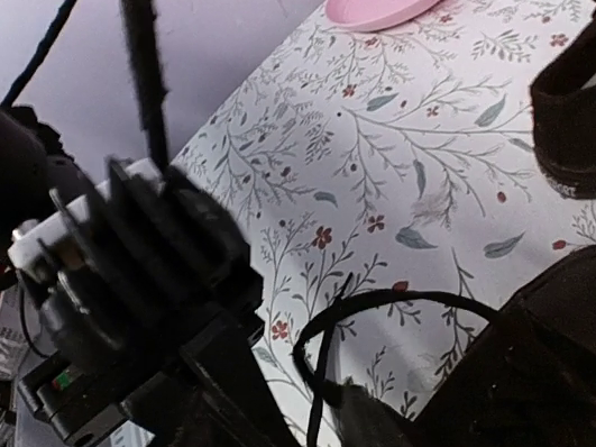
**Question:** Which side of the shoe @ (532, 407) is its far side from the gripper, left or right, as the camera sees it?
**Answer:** Right.

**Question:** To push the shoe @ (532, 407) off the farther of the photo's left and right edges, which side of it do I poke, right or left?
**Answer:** Right.

